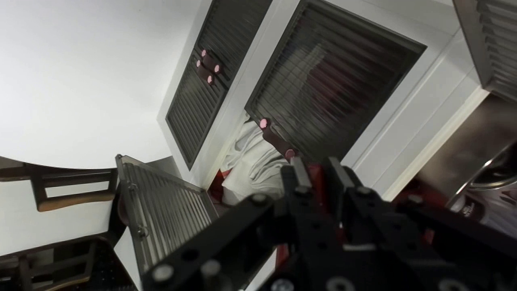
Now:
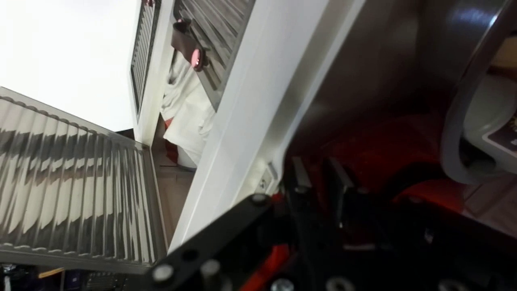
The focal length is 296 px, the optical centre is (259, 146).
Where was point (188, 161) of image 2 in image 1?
[233, 201]
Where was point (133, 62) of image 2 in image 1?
[171, 114]
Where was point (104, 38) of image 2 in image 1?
[143, 90]
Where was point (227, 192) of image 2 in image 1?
hidden
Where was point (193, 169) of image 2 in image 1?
[234, 206]
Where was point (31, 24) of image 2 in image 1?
[87, 81]
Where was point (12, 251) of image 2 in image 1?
hidden
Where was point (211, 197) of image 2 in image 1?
hidden
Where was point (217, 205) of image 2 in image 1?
hidden
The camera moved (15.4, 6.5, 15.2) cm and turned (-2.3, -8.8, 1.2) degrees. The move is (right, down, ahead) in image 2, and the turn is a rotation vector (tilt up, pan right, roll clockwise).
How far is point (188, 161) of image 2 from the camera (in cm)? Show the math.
Match in image 1: (233, 201)
Lens distortion: small
Without the rotation = (233, 201) rotated by (2.3, 8.8, -1.2) degrees = (280, 189)
Disparity in x = 280 − 188 = 92 px
Pixels from centre = 280 − 259 = 21 px
Depth = (focal length × move right − pixels from centre × move ahead) ÷ disparity = (296 × 15.4 − 21 × 15.2) ÷ 92 = (4558.4 − 319.2) ÷ 92 = 4239.2 ÷ 92 = 46.1 cm
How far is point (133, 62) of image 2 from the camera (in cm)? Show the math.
Match in image 1: (171, 114)
Lens distortion: small
Without the rotation = (171, 114) rotated by (2.3, 8.8, -1.2) degrees = (218, 104)
Disparity in x = 218 − 133 = 85 px
Pixels from centre = 218 − 259 = -41 px
Depth = (focal length × move right − pixels from centre × move ahead) ÷ disparity = (296 × 15.4 − (-41) × 15.2) ÷ 85 = (4558.4 − (-623.2)) ÷ 85 = 5181.6 ÷ 85 = 61.0 cm
